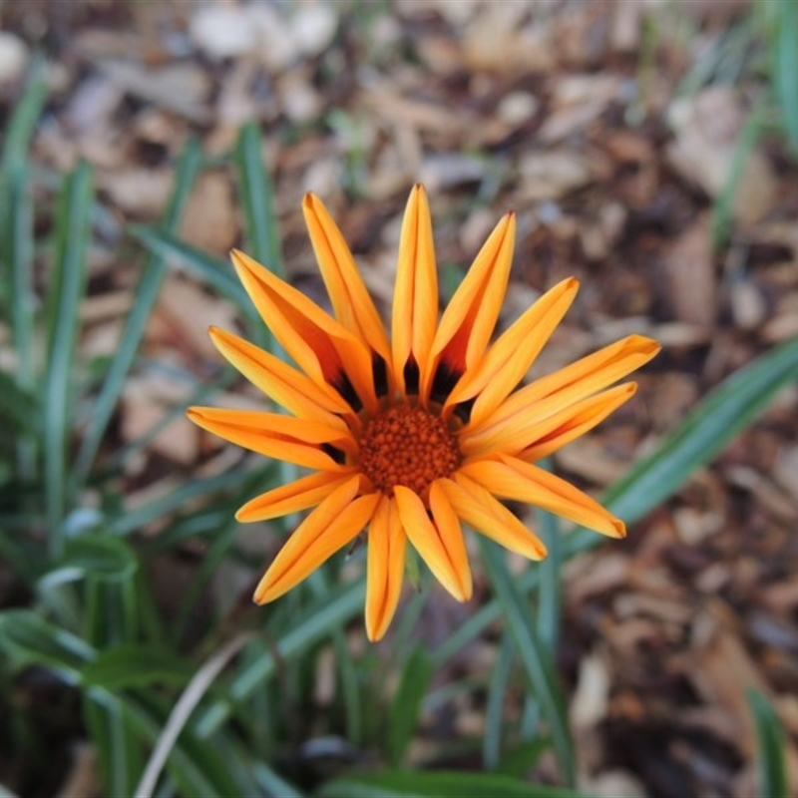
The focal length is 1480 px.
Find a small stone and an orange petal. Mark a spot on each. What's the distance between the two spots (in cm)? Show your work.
Small stone: pixel (222, 31), depth ≈ 49.1 cm
Orange petal: pixel (415, 292), depth ≈ 22.3 cm
Difference across the image ≈ 12.2 cm
Depth difference = 49.1 - 22.3 = 26.8 cm
Total distance = sqrt(difference across the image^2 + depth difference^2) = sqrt(12.2^2 + 26.8^2) = 29.4 cm
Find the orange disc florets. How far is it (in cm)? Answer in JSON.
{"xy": [407, 449], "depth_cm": 23.1}
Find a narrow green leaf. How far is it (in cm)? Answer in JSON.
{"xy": [64, 337], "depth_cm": 32.8}
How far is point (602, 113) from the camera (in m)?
0.463
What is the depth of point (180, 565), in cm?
36.0
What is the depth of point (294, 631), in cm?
28.7
